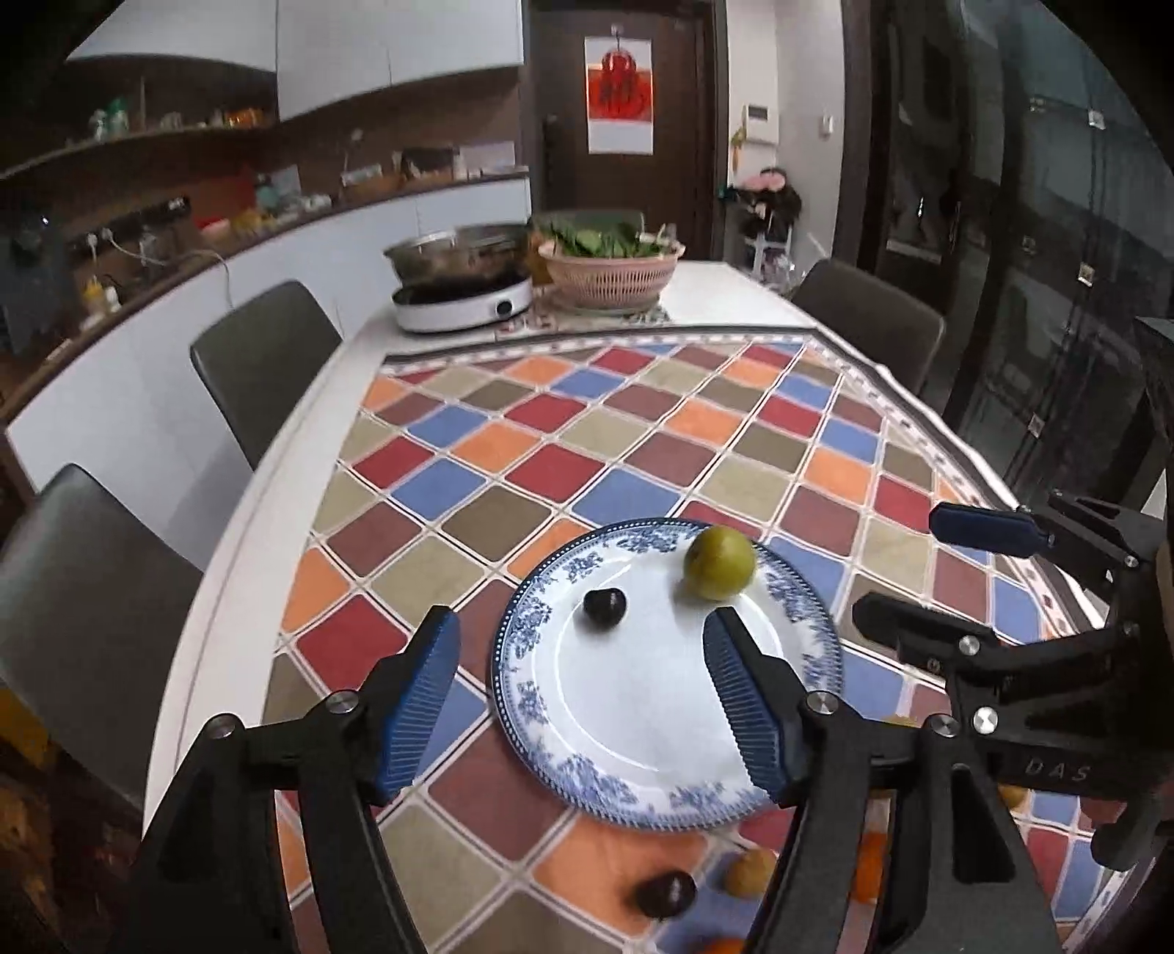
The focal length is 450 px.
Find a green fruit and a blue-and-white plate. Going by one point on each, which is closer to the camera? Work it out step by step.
Green fruit: pixel (719, 561), depth: about 26.8 cm
Blue-and-white plate: pixel (617, 717), depth: about 23.7 cm
Compare the depths: 23.7 < 26.8
Closer: blue-and-white plate
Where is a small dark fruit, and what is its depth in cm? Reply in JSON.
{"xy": [605, 607], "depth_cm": 27.3}
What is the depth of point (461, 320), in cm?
64.9
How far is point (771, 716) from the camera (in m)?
0.076
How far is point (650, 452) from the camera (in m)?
0.424
